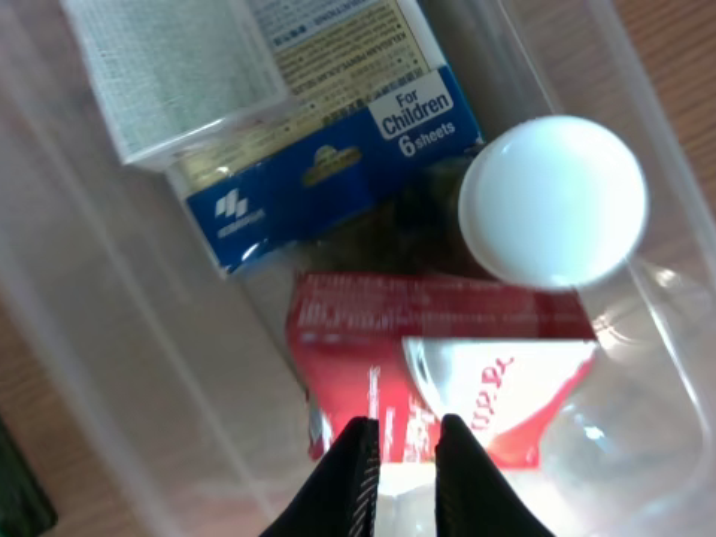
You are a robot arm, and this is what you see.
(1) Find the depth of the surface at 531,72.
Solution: around 0.184 m
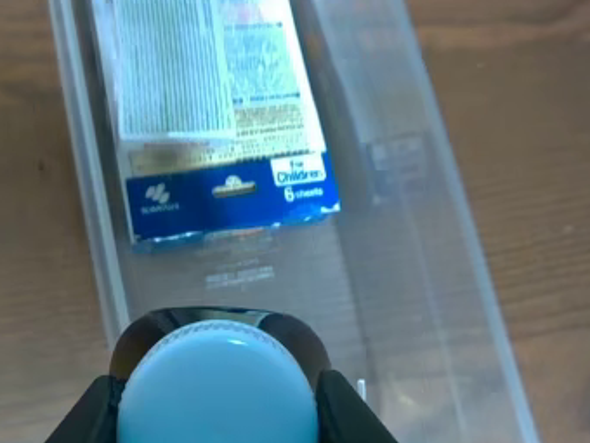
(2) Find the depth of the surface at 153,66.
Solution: around 0.230 m
